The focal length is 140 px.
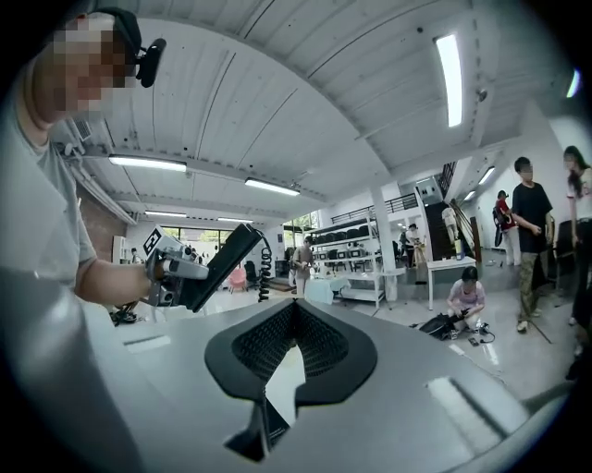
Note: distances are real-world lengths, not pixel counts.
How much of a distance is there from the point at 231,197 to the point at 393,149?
12.955ft

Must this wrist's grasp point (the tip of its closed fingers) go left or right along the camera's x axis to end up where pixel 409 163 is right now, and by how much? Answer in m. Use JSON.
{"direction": "right", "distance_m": 2.458}

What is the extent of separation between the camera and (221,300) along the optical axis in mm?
3823

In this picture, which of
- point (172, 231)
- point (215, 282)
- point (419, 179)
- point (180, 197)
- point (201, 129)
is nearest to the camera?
point (215, 282)

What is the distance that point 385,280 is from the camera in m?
2.624

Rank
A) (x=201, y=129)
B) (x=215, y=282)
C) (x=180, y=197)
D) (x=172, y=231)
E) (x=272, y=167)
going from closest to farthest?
(x=215, y=282)
(x=201, y=129)
(x=272, y=167)
(x=180, y=197)
(x=172, y=231)

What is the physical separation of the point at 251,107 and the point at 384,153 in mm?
2424

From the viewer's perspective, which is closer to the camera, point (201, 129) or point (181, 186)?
point (201, 129)

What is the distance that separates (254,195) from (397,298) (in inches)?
168.91

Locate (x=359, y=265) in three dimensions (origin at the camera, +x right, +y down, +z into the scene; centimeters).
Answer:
(233.3, 126.0, 488.3)

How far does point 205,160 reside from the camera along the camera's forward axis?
6.640 feet

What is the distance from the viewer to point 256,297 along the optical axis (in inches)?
165.19

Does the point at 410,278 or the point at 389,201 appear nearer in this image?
the point at 410,278

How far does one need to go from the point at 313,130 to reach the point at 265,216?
351.5cm

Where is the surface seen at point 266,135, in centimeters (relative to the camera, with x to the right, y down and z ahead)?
(-43.4, -140.3, 176.7)

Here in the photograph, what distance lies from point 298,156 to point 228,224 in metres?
4.334

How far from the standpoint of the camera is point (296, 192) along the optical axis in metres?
2.936

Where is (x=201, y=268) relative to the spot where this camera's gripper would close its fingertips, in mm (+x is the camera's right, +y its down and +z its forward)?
(-148, 6, 90)

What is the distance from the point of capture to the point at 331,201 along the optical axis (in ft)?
13.060

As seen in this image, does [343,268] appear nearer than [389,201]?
Yes

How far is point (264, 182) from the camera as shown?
2406mm

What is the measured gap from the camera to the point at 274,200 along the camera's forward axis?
407.6cm

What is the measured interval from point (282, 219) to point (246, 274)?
263.2cm

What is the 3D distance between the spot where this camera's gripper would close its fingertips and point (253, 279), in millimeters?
5827

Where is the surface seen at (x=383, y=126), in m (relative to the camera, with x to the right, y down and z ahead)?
(1.127, -1.381, 1.386)

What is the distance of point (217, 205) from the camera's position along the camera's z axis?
12.704 ft

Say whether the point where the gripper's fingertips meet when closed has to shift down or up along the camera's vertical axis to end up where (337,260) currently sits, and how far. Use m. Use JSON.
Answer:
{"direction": "down", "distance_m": 0.626}
